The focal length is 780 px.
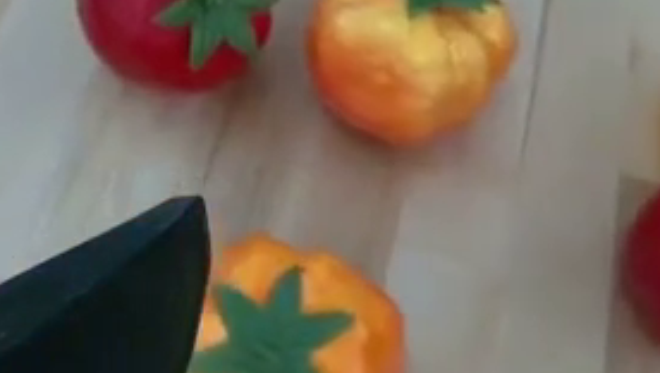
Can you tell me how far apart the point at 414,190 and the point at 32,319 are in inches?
9.44

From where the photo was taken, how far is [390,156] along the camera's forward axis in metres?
0.310

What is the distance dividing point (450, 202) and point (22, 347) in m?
0.248

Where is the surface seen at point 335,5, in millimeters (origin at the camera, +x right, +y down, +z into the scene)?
(2, -64, 271)

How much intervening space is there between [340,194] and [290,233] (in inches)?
0.97

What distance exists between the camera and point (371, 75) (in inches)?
10.55

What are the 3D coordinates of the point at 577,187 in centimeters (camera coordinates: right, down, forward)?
(10.2, 0.1, 31.3)

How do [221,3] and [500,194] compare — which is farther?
[500,194]

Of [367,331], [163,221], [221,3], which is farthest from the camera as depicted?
[221,3]

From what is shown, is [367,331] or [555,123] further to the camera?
[555,123]

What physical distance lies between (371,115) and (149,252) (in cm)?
19.4

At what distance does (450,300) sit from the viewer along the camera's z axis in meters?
0.292

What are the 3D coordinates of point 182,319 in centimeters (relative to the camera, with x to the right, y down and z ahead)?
(-1.8, 1.6, 10.1)

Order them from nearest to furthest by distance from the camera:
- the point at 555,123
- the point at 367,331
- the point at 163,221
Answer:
the point at 163,221 < the point at 367,331 < the point at 555,123

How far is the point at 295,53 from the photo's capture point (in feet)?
1.056

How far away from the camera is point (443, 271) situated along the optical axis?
0.295m

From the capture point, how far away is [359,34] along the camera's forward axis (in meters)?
0.265

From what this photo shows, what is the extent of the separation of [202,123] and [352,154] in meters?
0.060

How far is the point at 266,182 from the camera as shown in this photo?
11.85 inches

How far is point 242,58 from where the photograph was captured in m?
0.281

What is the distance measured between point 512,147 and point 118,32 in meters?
0.160

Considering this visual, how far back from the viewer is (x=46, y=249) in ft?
0.934

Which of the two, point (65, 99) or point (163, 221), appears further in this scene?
point (65, 99)
